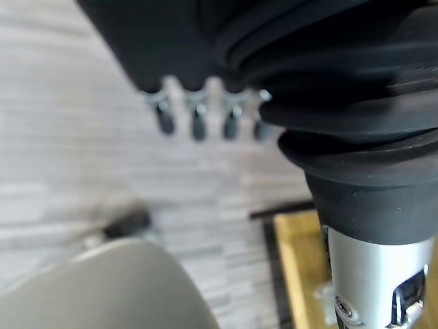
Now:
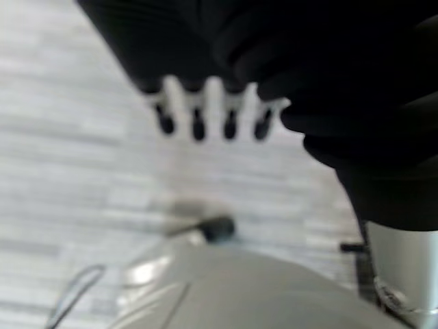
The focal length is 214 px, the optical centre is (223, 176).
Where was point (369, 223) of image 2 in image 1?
on the gripper
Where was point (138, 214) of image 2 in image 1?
[33, 229]
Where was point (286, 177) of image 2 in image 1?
[196, 164]
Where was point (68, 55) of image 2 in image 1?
out of view
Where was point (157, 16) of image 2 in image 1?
on the gripper
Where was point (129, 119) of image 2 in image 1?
[3, 121]
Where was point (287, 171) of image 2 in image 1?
[196, 157]
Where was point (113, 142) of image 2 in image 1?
out of view
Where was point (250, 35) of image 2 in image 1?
on the gripper
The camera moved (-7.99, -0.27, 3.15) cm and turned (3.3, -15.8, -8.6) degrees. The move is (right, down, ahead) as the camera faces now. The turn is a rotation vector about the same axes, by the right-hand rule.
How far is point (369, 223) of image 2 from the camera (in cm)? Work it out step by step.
Match in image 1: it moves with the camera, so can't triangulate
Depth by eye: about 14.2 cm
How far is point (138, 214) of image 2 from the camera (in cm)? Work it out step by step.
Match in image 1: (33, 229)
Lens distortion: small
Without the rotation = (33, 229) rotated by (-3.3, 15.8, 8.6) degrees = (113, 211)
Shift in x = 113 - 138 = -25 px
Pixels from centre = 113 - 223 = -110 px
Depth = (focal length * move right - pixels from centre * move ahead) / shift = (214 * (-7.99) - (-110) * 3.15) / (-25) = (-1709.86 - (-346.5)) / (-25) = -1363.36 / (-25) = 54.5 cm
